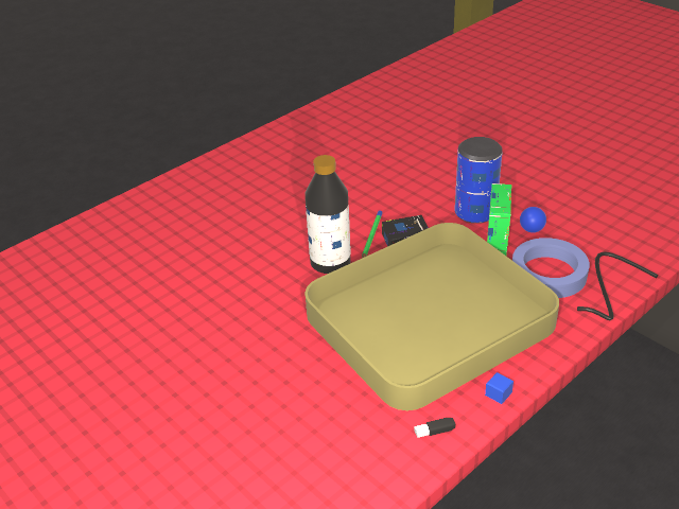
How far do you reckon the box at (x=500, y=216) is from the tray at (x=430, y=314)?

approx. 0.6 ft

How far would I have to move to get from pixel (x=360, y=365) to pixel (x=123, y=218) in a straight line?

approx. 1.7 ft

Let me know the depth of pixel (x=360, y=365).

approx. 3.5 ft

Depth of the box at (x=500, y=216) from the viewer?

approx. 3.9 ft

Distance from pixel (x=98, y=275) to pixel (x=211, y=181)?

approx. 0.9 ft

